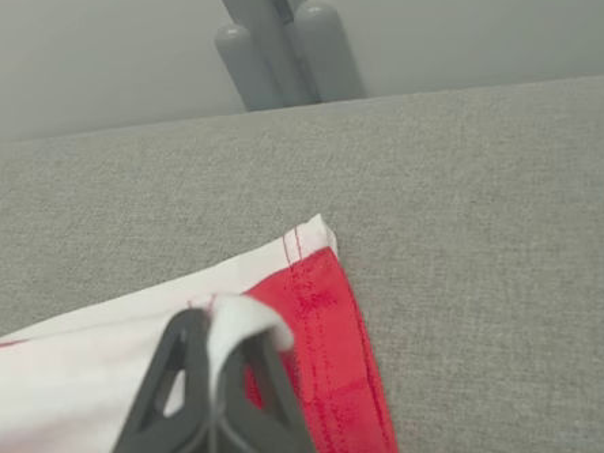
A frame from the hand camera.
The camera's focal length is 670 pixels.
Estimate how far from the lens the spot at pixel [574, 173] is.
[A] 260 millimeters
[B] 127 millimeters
A

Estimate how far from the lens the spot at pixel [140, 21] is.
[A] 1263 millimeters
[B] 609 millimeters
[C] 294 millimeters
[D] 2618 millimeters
B

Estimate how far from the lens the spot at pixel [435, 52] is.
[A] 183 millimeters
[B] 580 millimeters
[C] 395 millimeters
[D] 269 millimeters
B

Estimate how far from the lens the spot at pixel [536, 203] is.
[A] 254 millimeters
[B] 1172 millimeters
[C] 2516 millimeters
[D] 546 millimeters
A

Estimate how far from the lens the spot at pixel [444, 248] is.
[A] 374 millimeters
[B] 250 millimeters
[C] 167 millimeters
B

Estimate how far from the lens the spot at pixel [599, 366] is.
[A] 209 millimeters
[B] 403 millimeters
A

